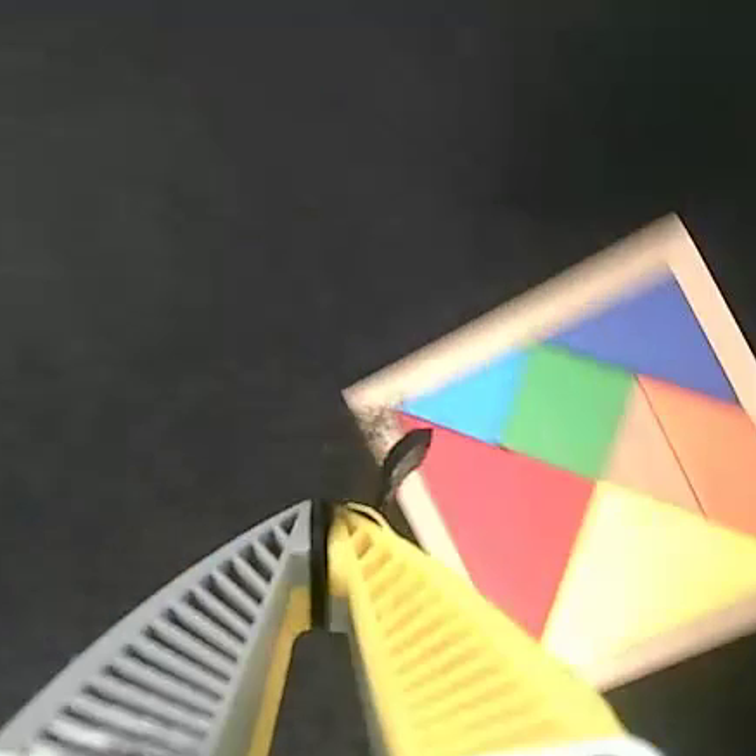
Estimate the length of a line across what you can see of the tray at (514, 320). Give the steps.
Physical span ≈ 12.7 cm
Edge pixels: (510, 303), (696, 653)
Apparent span = sqrt((696 - 510)^2 + (653 - 303)^2) = 396 px
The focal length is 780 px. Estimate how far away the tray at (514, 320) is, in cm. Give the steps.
Distance = focal length * physical span / apparent span = 780 * 12.7 / 396 = 25.0 cm
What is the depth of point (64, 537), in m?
0.292
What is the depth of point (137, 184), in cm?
28.4
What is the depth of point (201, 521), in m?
0.286
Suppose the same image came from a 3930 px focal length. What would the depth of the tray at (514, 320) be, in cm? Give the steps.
Distance = focal length * physical span / apparent span = 3930 * 12.7 / 396 = 126.0 cm
